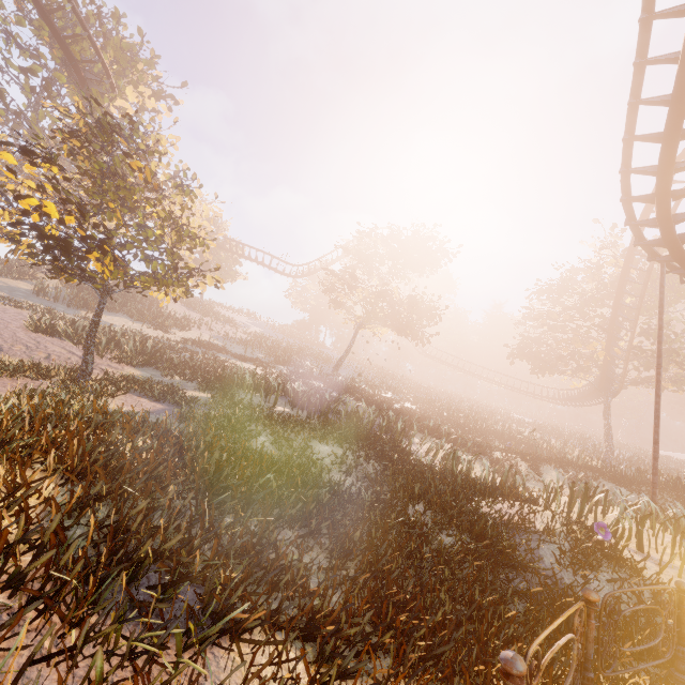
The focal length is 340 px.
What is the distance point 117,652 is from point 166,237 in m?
9.56

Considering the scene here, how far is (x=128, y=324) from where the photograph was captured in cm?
2602

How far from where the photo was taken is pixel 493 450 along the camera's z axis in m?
20.1

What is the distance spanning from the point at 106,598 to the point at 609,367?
34.8 metres

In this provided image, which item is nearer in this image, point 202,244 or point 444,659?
point 444,659

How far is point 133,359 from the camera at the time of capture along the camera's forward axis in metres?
14.5

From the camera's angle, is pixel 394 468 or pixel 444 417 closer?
pixel 394 468

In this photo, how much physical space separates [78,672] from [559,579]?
6.78 m

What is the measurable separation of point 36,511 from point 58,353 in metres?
12.2

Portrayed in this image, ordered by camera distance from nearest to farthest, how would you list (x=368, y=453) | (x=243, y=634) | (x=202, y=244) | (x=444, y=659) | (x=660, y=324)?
(x=243, y=634) → (x=444, y=659) → (x=202, y=244) → (x=368, y=453) → (x=660, y=324)

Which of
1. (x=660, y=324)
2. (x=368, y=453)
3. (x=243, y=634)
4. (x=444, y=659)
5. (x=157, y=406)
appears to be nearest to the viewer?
(x=243, y=634)

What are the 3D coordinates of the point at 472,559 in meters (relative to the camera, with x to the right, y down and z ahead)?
(2.16, 3.60, 5.69)

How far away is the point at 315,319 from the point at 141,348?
47463 mm

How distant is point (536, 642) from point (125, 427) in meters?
5.17

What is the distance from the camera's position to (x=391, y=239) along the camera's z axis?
95.1 ft

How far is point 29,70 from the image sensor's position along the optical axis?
1628cm

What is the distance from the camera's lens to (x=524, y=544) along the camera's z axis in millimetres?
6781

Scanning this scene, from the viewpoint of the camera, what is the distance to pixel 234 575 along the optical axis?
279 centimetres

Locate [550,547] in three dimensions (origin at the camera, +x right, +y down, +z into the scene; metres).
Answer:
(4.13, 4.07, 6.80)

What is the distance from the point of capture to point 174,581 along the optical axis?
2502 mm

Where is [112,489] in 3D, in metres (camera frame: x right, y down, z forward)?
(-2.12, 1.36, 3.16)

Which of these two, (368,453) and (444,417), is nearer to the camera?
(368,453)

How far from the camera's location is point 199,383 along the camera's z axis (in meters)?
13.4
